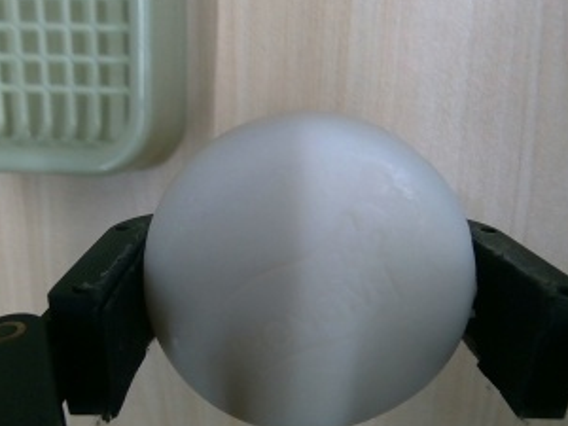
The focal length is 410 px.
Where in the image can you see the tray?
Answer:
[40, 78]
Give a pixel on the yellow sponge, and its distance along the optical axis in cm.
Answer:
I can't spot any yellow sponge.
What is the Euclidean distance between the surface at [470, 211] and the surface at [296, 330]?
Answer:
11.0 centimetres
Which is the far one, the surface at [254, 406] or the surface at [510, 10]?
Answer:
It's the surface at [510, 10].
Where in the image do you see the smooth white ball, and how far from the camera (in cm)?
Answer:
[307, 273], 7.1 centimetres
